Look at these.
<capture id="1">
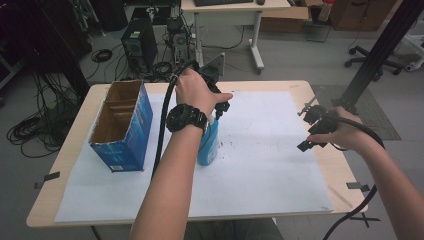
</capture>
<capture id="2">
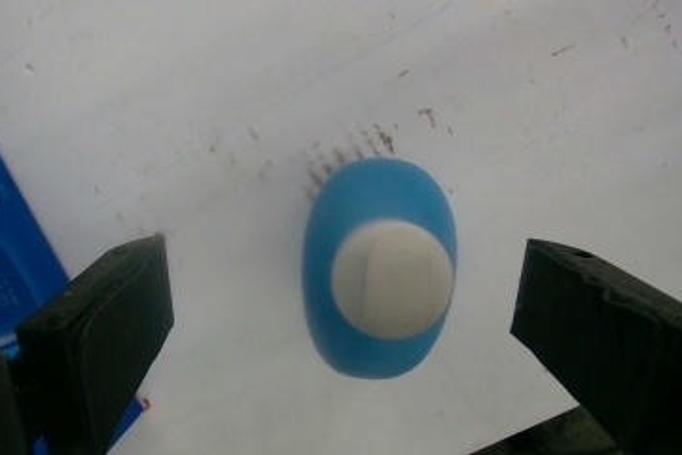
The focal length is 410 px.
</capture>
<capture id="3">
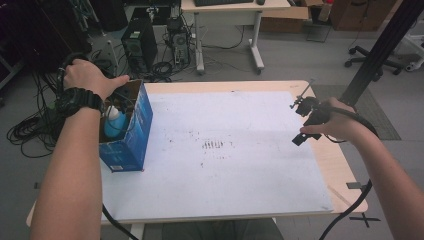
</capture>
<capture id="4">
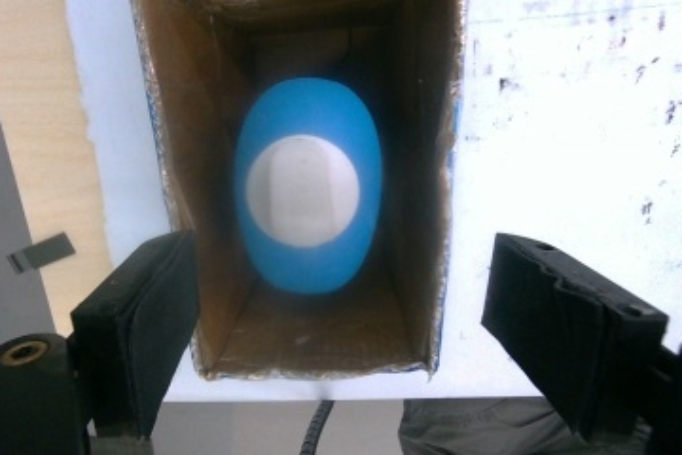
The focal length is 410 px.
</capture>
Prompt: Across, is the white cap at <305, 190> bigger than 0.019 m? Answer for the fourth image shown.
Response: yes

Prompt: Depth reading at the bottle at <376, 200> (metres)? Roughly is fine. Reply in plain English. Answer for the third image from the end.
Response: Seen from the camera, the bottle at <376, 200> lies at a depth of 0.13 m.

